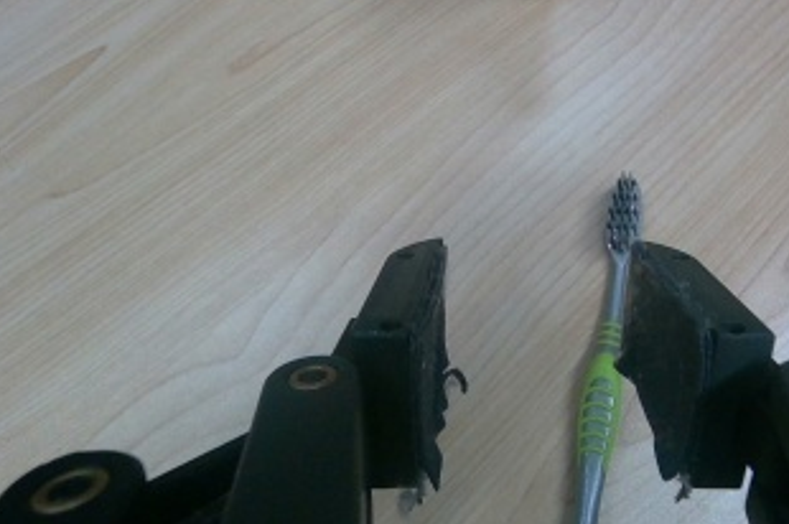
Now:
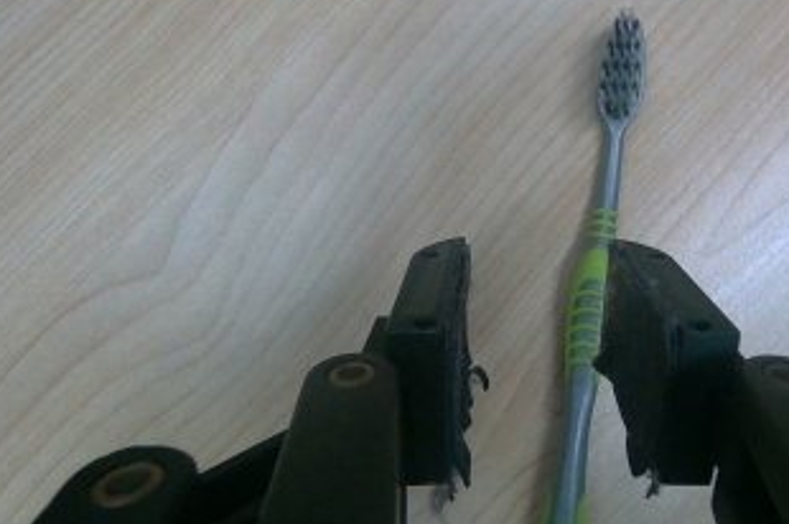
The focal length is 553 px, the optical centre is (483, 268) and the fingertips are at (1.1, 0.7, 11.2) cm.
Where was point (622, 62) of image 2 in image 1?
[623, 209]
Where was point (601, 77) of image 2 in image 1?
[608, 220]
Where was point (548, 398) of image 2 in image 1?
[562, 487]
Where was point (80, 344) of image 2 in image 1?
[160, 415]
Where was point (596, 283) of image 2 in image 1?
[604, 381]
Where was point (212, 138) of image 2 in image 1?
[298, 253]
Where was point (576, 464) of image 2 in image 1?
out of view
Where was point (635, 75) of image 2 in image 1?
[633, 219]
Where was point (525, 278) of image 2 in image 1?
[543, 379]
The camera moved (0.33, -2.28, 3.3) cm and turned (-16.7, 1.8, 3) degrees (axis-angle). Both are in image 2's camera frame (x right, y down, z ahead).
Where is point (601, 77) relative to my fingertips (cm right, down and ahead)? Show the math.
In image 1: (608, 220)
Lens distortion: small
Without the rotation = (608, 220) rotated by (16.7, -1.8, -3) degrees = (591, 43)
Disparity in y = 43 - 77 = -34 px
Pixels from centre = 43 - 268 = -225 px
Depth = (focal length * move down - pixels from centre * move ahead) / disparity = (553 * (-2.28) - (-225) * 3.3) / (-34) = (-1260.84 - (-742.5)) / (-34) = -518.34 / (-34) = 15.2 cm
Right of the camera = (x - centre x) * depth / focal length = (601 - 483) * 15.2 / 553 = 3.2 cm
Down from the camera = (y - centre y) * depth / focal length = (77 - 268) * 15.2 / 553 = -5.2 cm
Offset = (right, down, depth) - fingertips = (3.2, -5.2, 15.2) - (1.1, 0.7, 11.2) = (2.1, -5.9, 4.0) cm
If I closed now, would that point be between the fingertips? no
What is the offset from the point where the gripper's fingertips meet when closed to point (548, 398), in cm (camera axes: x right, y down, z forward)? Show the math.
In image 1: (562, 487)
Lens distortion: small
Without the rotation = (562, 487) rotated by (16.7, -1.8, -3) degrees = (546, 311)
Disparity in y = 311 - 398 = -87 px
Pixels from centre = 311 - 268 = 43 px
Depth = (focal length * move down - pixels from centre * move ahead) / disparity = (553 * (-2.28) - 43 * 3.3) / (-87) = (-1260.84 - 141.9) / (-87) = -1402.74 / (-87) = 16.1 cm
Right of the camera = (x - centre x) * depth / focal length = (548 - 483) * 16.1 / 553 = 1.9 cm
Down from the camera = (y - centre y) * depth / focal length = (398 - 268) * 16.1 / 553 = 3.8 cm
Offset = (right, down, depth) - fingertips = (1.9, 3.8, 16.1) - (1.1, 0.7, 11.2) = (0.8, 3.1, 4.9) cm
If I closed now, would that point be between the fingertips? no
